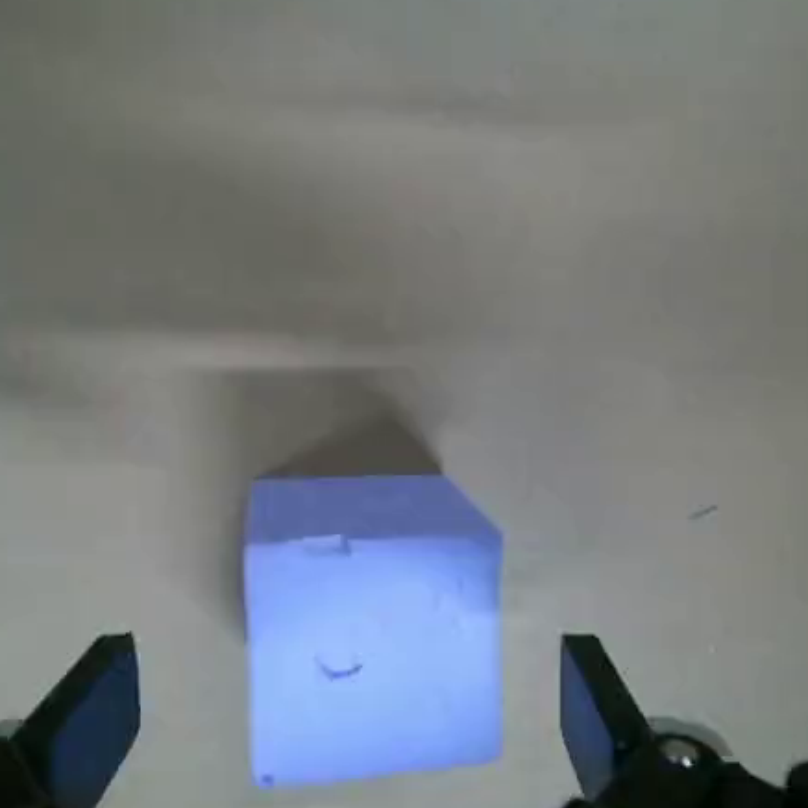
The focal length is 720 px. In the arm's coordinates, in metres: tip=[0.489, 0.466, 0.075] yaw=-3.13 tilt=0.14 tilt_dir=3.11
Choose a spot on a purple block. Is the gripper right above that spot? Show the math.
Purple block: pixel (368, 627)
Spot straight below the gripper: (353, 632)
Offset right in the image ≈ 0.003 m
Offset up in the image ≈ 0.000 m
Image right, in the arm's axes = (cos(yaw), sin(yaw)) = (cos(-3.13), sin(-3.13)) = (-1.000, -0.012)
Image up, in the arm's axes = (-sin(yaw), cos(yaw)) = (0.012, -1.000)
Move = offset right · image right + offset up · image up = 0.003 · (-1.000, -0.012) + 0.000 · (0.012, -1.000) = (-0.003, 0.000) m
Goal = tip + move = (0.489, 0.466) + (-0.003, 0.000) = (0.486, 0.466) m
Length of the move = √((-0.003)² + 0.000²) = 0.003 m
Lined up (within 0.02 m)? 0.003 < 0.02, so yes
